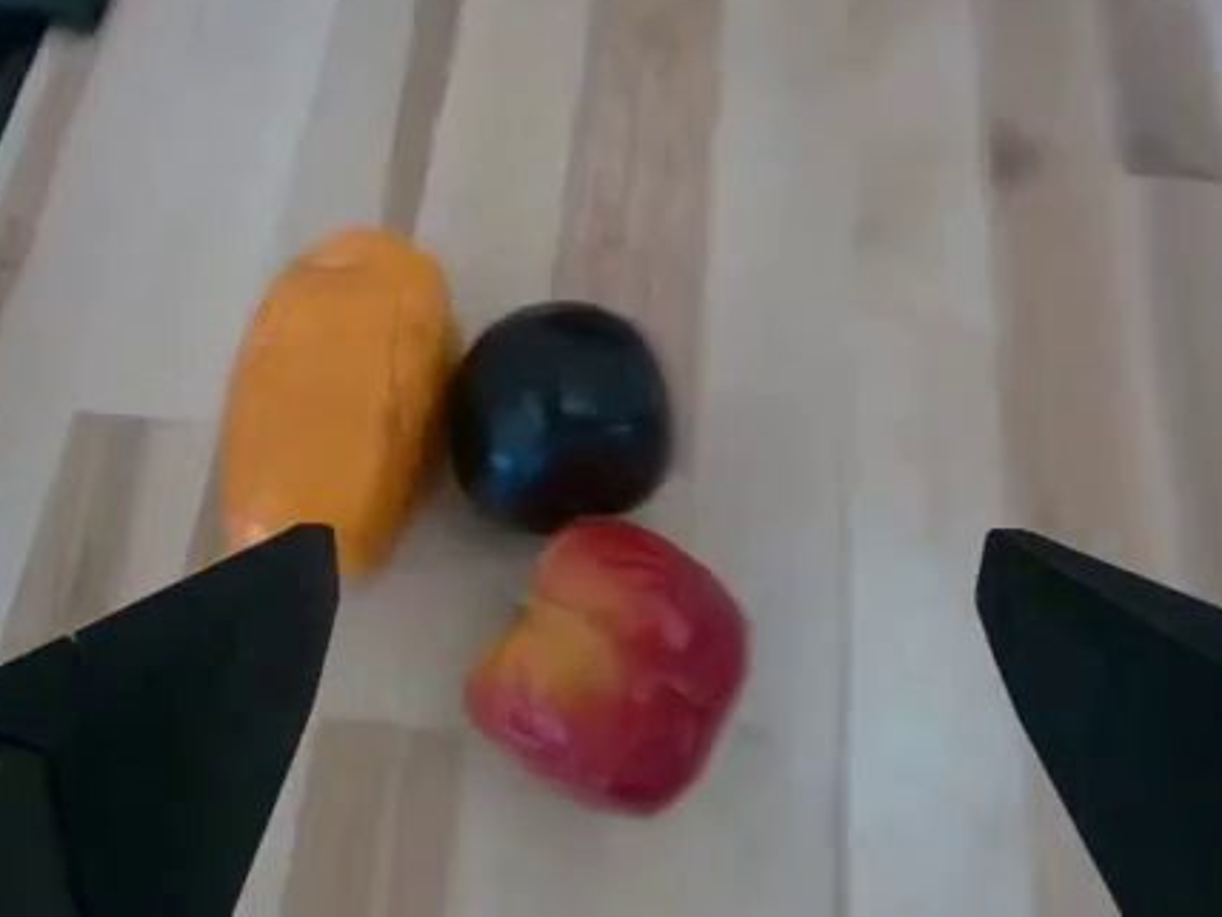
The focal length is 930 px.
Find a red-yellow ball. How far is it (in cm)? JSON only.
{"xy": [612, 661], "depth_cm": 19.3}
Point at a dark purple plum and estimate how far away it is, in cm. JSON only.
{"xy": [558, 415], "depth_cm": 21.4}
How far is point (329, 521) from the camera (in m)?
0.207
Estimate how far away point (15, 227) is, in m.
0.294
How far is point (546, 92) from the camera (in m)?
0.310
